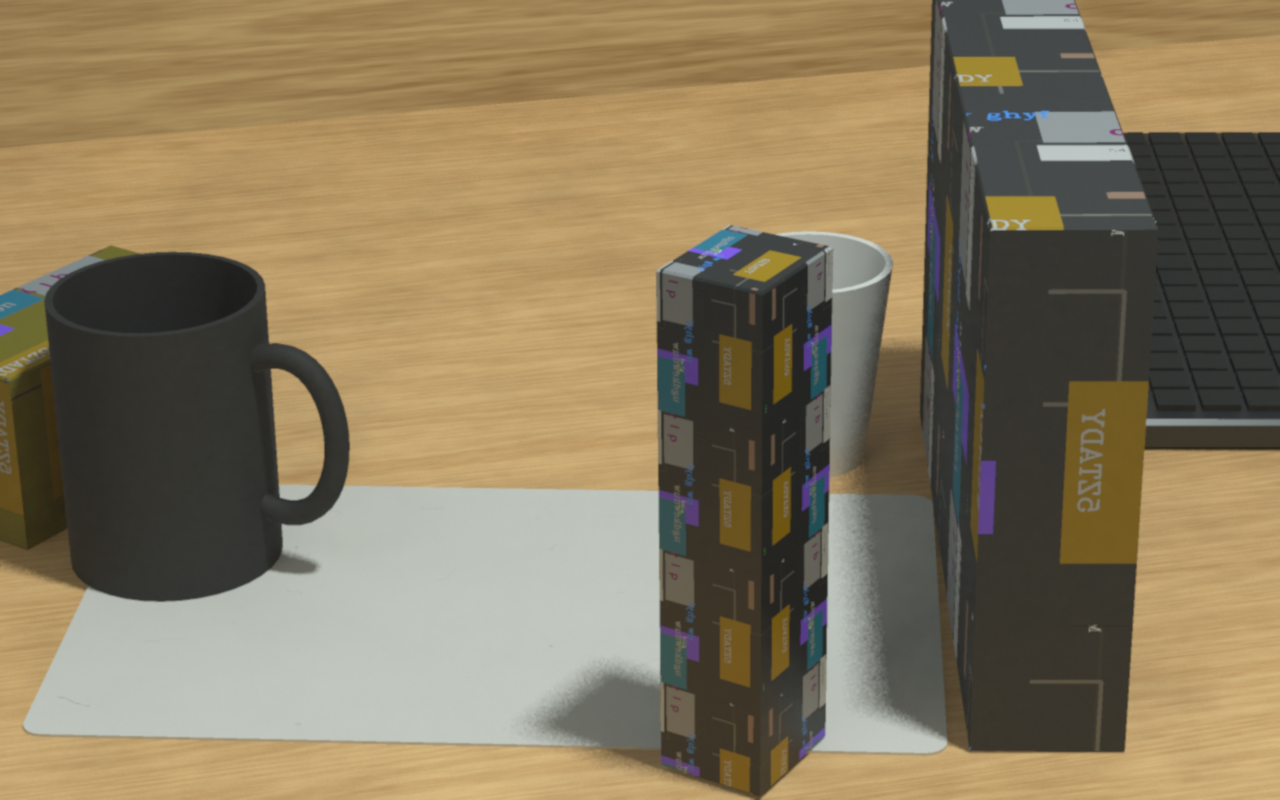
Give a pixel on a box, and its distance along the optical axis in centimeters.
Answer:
(743,504), 98.7 centimeters

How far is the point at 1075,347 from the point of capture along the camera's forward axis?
991 millimetres

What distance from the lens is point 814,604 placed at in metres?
1.034

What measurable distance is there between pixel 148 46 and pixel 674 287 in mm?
729

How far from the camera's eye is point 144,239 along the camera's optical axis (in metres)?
1.507

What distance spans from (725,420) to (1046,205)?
0.419 ft

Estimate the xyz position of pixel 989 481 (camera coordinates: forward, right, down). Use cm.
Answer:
(101.2, 11.7, 2.7)

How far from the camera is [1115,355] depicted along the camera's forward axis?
3.255 ft

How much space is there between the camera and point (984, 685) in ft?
3.429

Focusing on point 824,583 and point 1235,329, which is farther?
point 1235,329

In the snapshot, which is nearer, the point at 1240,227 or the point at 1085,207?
the point at 1085,207

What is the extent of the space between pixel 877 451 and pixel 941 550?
3.95 inches

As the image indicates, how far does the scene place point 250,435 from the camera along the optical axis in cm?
115.4

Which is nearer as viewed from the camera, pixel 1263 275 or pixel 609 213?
pixel 1263 275

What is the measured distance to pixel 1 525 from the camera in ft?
3.960

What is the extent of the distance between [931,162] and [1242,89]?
513mm

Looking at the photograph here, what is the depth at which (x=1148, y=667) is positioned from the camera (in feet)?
3.640

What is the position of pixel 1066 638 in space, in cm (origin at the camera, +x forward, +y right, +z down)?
(103.7, 14.6, 8.2)
